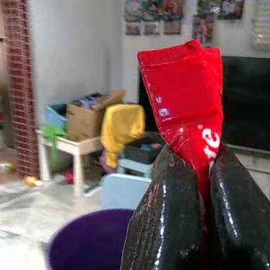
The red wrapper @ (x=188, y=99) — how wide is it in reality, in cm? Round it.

roughly 2 cm

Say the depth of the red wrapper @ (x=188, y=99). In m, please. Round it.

Somewhere near 0.09 m.

